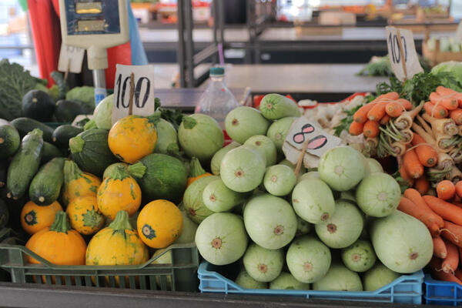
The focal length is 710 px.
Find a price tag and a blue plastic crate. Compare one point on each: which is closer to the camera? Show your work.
Price tag: pixel (138, 91), depth ≈ 149.2 cm
Blue plastic crate: pixel (382, 294), depth ≈ 121.1 cm
Comparison: 121.1 < 149.2
Closer to the camera: blue plastic crate
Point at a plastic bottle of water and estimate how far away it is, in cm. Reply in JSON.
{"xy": [216, 98], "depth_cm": 190.9}
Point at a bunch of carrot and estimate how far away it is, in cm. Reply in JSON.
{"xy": [378, 114], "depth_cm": 157.1}
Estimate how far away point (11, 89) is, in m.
1.93
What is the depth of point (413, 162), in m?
1.51
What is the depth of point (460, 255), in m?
1.31
